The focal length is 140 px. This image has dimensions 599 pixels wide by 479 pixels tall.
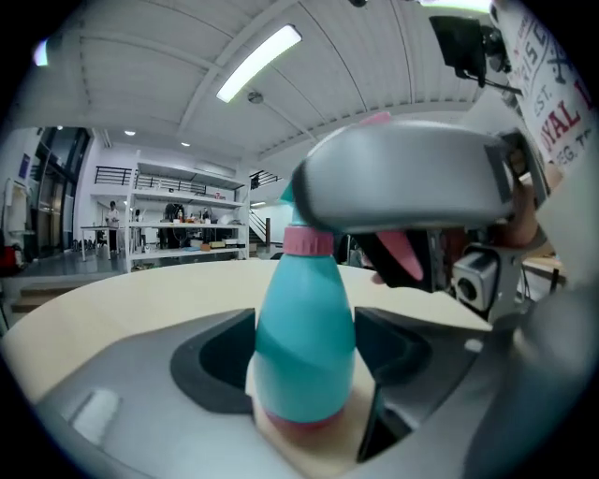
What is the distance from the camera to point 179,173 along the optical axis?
170.3 cm

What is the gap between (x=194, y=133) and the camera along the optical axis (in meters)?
1.959

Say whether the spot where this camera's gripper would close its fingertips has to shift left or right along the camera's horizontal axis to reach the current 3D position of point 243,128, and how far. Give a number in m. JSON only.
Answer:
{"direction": "left", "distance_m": 1.157}

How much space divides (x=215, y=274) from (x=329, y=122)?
2870 mm

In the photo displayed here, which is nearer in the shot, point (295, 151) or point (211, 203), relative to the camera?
point (211, 203)

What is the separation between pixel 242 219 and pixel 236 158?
1.635m

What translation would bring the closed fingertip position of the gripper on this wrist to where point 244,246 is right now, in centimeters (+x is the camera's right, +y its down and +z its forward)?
(-111.3, 6.2, 244.4)

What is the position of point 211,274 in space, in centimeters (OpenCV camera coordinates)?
(-34.1, 12.7, 46.2)

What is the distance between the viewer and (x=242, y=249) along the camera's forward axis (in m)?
2.540

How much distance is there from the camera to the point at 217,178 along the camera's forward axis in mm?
2117

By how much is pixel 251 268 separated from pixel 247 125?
2.876 m

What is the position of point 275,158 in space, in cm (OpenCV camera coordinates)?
(-73.5, -219.2, 342.6)

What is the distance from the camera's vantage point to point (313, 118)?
2008 mm

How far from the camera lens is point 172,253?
5.147ft

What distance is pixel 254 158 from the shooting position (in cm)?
313.8

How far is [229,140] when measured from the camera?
8.244ft

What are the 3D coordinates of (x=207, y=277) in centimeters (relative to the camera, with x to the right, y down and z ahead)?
(-33.6, 13.0, 43.2)

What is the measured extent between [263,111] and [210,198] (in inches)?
66.87

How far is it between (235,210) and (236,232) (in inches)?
20.14

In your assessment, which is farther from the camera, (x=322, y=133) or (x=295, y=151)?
(x=295, y=151)

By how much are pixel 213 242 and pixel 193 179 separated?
1227mm

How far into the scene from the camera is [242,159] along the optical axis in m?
2.920

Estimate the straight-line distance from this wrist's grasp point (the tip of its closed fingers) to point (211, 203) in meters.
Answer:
2.731

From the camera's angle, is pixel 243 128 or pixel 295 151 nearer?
pixel 243 128
